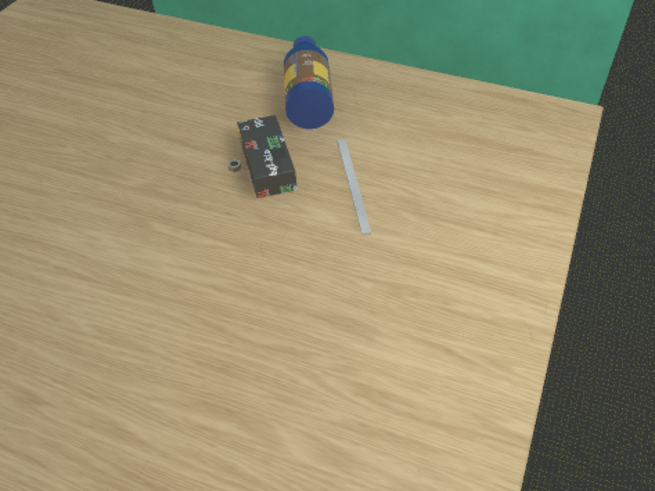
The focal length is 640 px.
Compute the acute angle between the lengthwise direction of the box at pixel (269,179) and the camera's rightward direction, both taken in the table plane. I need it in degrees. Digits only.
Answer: 75
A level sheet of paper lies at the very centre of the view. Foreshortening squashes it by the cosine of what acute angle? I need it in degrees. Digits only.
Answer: 42
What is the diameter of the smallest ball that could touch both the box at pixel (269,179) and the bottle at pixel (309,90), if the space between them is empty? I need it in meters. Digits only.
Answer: 0.013
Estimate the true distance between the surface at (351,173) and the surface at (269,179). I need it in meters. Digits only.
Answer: 0.092
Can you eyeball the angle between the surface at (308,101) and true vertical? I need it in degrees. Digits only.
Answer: 0
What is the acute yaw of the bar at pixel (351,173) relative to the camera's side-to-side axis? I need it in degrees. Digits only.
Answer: 81
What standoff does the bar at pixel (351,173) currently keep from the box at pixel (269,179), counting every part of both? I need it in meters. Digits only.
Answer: 0.055
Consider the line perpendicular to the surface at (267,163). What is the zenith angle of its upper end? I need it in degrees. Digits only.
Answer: 0
